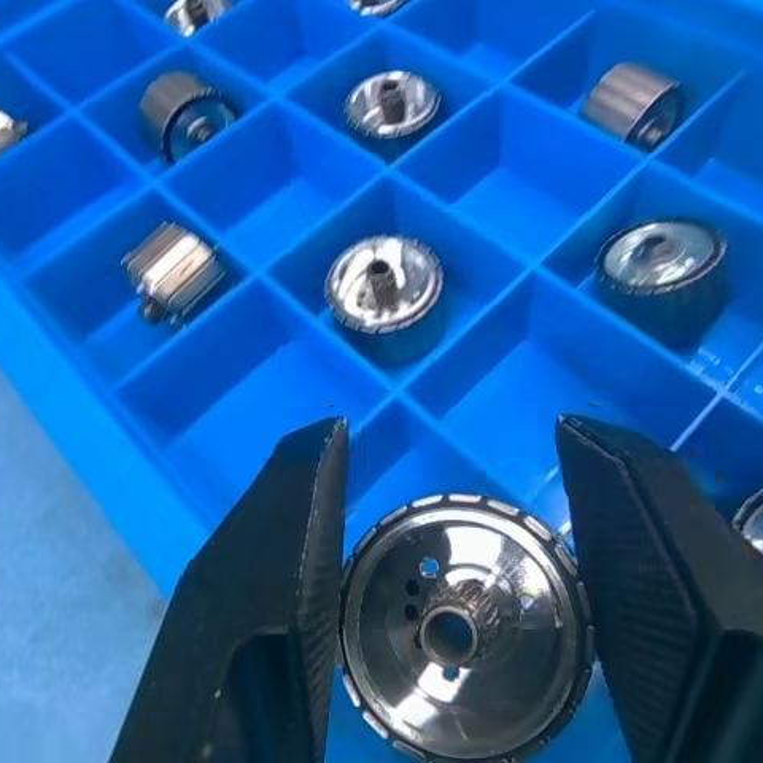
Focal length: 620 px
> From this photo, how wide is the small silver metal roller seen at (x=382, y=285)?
3.3 centimetres.
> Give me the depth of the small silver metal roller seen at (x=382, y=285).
17.7 centimetres.
